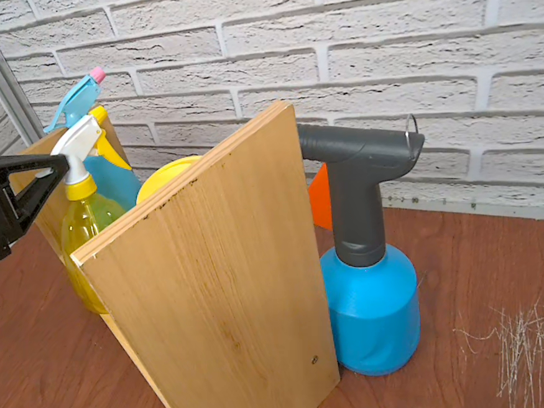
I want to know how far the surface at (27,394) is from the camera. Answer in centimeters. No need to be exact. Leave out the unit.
49

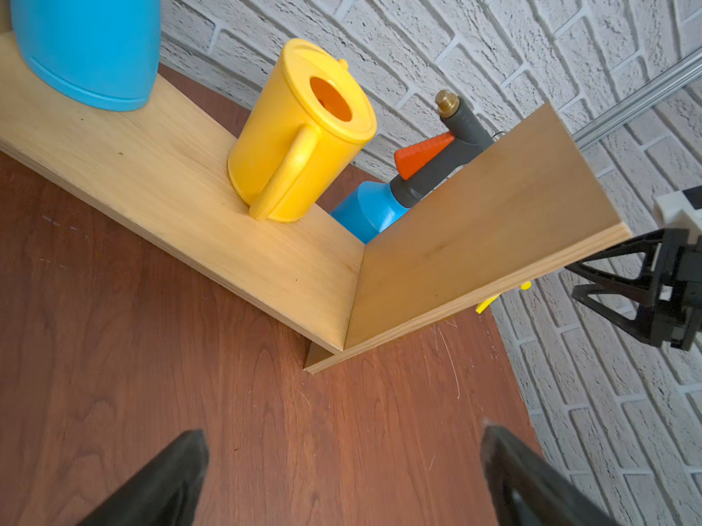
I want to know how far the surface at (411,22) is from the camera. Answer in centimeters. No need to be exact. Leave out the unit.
44

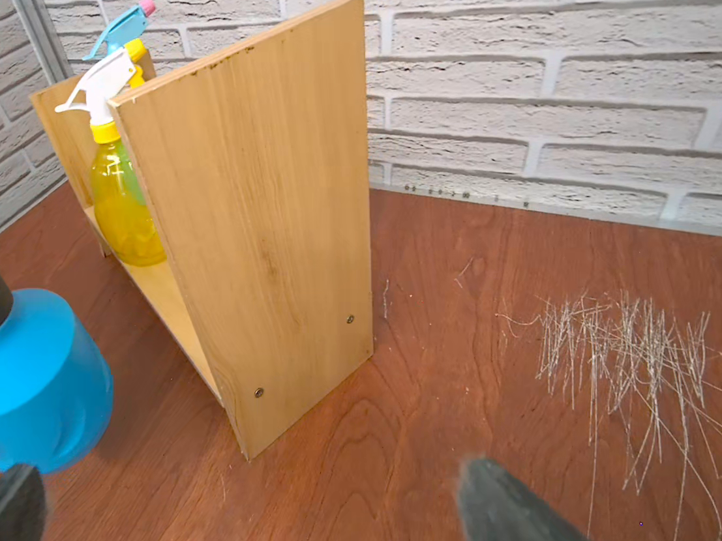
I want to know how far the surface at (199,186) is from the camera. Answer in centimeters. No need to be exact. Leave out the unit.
21

